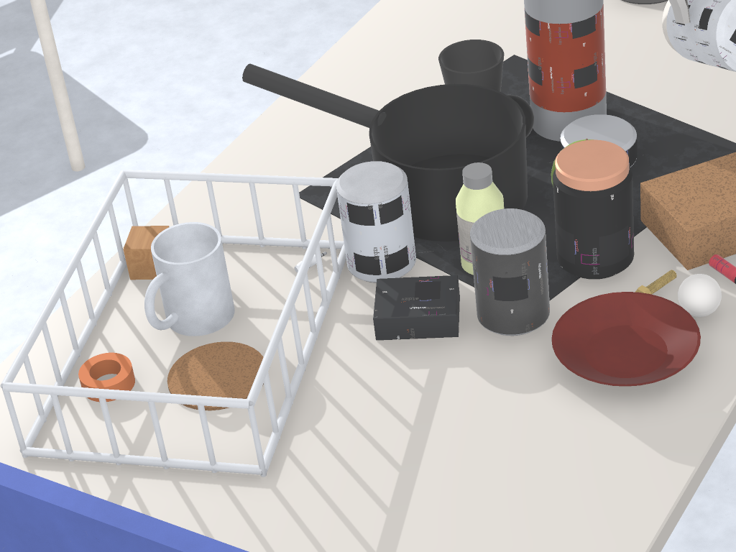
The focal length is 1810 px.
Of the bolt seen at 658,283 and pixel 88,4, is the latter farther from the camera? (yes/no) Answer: Yes.
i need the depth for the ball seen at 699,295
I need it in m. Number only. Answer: 1.79
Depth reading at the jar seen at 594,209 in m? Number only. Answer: 1.82
